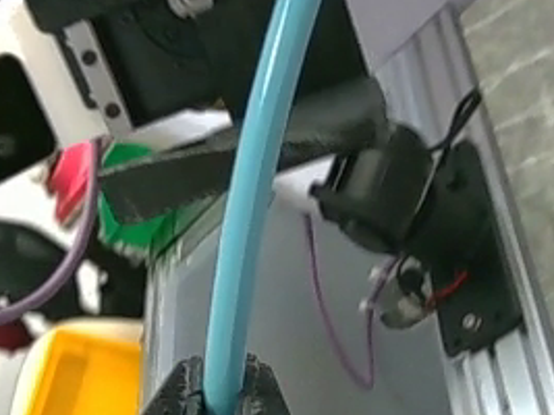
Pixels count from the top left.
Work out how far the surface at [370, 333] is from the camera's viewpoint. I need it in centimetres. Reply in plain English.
Measured from the camera, the surface at [370, 333] is 72.1 centimetres away.

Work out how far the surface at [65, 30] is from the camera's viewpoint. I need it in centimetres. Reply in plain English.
Measured from the camera, the surface at [65, 30] is 28.1 centimetres away.

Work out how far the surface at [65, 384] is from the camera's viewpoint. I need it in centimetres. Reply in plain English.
Measured from the camera, the surface at [65, 384] is 151.6 centimetres away.

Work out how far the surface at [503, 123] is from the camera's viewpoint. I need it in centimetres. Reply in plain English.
Measured from the camera, the surface at [503, 123] is 71.3 centimetres away.

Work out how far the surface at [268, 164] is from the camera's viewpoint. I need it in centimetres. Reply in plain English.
Measured from the camera, the surface at [268, 164] is 12.1 centimetres away.

